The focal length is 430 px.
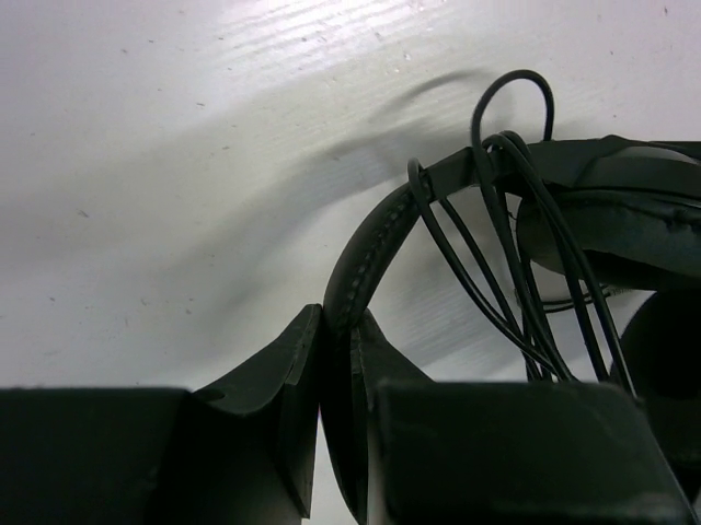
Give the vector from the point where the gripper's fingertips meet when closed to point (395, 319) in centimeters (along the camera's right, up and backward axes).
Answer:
(3.0, -1.5, -8.3)

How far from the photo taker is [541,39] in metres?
0.186

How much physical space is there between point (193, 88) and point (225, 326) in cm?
10.4

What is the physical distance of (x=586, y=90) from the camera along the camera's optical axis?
206mm

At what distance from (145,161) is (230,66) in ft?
0.154

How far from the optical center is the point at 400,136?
18.5cm

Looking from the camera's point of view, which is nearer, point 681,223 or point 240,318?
point 681,223

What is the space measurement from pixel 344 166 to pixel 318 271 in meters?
0.051

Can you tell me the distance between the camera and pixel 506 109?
19.6 cm

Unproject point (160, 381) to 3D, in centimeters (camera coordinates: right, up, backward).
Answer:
(-9.2, -5.7, -20.2)

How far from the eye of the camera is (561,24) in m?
0.186

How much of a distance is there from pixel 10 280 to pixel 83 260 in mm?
27

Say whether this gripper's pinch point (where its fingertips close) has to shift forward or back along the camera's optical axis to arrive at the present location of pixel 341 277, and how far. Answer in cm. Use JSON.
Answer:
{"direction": "back", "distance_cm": 2.5}

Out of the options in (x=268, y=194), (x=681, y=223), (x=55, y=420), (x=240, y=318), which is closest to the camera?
(x=55, y=420)

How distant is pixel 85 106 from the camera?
144 millimetres

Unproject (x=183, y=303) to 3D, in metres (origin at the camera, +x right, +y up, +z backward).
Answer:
(-0.075, -0.018, -0.188)

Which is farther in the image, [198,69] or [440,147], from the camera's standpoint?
[440,147]

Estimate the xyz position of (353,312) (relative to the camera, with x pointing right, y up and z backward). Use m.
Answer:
(0.000, -0.014, -0.121)

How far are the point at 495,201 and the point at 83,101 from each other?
0.143m

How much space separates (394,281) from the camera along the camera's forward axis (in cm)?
22.0

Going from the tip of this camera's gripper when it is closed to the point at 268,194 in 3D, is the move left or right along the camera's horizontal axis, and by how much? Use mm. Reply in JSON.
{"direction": "left", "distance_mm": 29}

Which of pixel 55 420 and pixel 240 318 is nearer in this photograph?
pixel 55 420

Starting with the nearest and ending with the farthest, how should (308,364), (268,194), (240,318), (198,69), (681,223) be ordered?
(308,364), (681,223), (198,69), (268,194), (240,318)

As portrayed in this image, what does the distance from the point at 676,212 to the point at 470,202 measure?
9.2cm

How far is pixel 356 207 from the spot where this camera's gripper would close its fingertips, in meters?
0.061

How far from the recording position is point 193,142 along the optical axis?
0.524 ft

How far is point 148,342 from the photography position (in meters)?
0.191
